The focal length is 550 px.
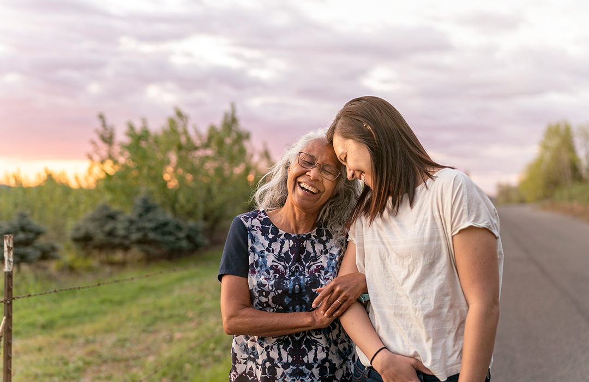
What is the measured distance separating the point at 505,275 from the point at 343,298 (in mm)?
8877

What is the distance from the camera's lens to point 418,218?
1926 mm

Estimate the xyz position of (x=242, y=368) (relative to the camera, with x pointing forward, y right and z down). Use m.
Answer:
(2.55, -0.24, 0.83)

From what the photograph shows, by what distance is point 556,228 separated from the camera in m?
18.6

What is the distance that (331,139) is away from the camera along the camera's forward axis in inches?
96.6

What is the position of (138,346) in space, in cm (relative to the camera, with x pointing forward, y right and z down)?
(780, -223, 222)

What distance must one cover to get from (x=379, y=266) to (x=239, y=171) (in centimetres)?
1889

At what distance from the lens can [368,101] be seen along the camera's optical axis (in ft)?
6.87

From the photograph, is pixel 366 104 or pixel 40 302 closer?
pixel 366 104

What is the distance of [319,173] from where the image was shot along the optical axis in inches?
98.0

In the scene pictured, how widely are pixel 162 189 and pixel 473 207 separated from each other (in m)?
17.2

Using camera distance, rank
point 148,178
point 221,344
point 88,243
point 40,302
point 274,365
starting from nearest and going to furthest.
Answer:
point 274,365 → point 221,344 → point 40,302 → point 88,243 → point 148,178

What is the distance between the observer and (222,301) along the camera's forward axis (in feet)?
7.98

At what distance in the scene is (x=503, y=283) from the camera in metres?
9.44

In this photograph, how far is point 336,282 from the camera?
226 cm

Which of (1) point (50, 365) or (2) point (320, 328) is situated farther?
(1) point (50, 365)

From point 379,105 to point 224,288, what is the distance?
106cm

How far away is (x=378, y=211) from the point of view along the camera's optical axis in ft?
6.72

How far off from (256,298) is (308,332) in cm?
28

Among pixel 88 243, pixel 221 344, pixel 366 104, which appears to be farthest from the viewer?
pixel 88 243

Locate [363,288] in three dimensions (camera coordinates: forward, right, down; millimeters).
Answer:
(2250, 284, 404)

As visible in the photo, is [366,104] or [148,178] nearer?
[366,104]

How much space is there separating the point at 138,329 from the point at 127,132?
1137 cm
